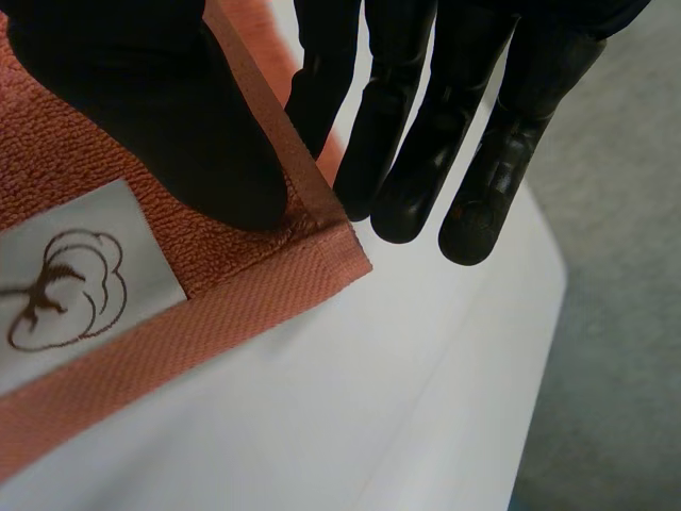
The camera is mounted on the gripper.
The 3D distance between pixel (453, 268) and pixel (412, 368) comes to 11.2 cm.
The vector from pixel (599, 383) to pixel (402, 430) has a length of 57.1 cm.
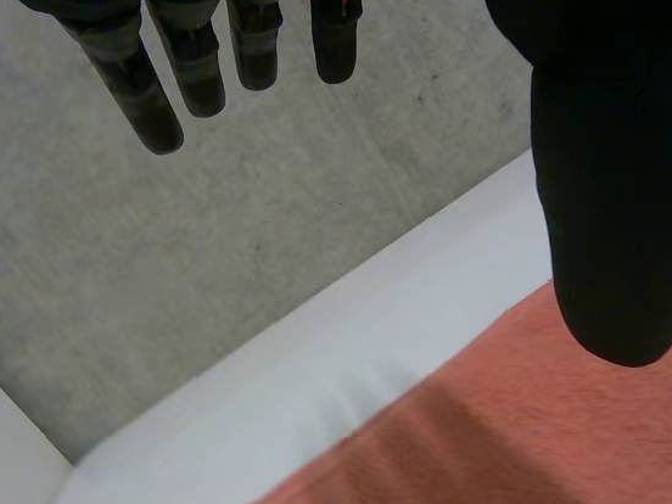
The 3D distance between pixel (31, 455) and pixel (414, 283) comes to 48.9 cm.
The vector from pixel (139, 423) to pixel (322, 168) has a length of 41.1 cm.
